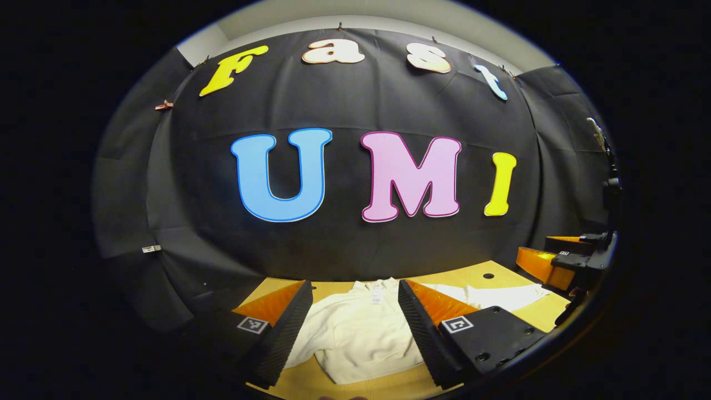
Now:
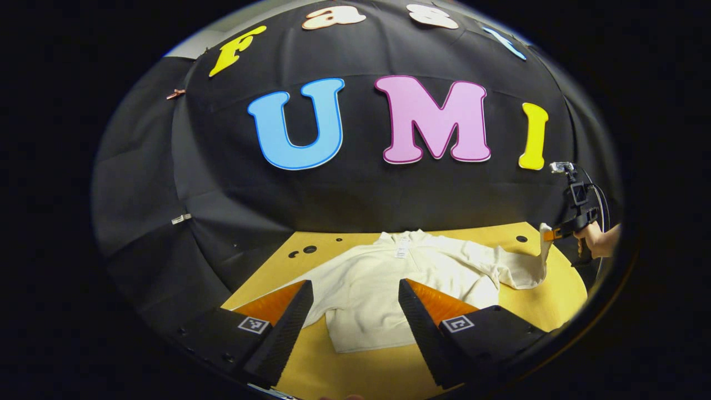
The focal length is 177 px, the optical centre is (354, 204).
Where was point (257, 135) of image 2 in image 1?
[238, 178]
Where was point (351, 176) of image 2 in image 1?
[329, 230]
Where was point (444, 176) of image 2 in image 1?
[416, 230]
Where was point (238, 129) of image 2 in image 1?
[218, 167]
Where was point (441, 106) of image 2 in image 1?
[418, 165]
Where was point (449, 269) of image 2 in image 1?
hidden
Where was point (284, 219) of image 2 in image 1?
[256, 265]
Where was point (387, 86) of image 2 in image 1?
[372, 143]
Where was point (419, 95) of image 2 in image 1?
[400, 153]
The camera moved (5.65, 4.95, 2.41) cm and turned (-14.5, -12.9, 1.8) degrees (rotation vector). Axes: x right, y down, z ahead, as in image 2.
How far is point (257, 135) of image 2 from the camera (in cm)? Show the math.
In image 1: (238, 178)
Lens distortion: too large to triangulate
Depth by eye ≈ 50.0 cm
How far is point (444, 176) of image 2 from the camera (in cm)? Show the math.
In image 1: (416, 230)
Lens distortion: too large to triangulate
Depth by eye ≈ 49.8 cm
